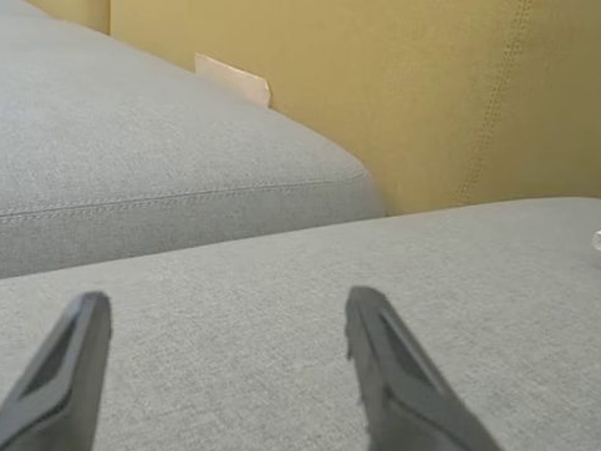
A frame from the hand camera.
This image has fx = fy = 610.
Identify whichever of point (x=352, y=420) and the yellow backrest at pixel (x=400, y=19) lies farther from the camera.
yellow backrest at pixel (x=400, y=19)

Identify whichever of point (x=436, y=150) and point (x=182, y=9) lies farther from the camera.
point (x=182, y=9)

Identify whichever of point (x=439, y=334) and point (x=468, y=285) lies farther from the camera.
point (x=468, y=285)

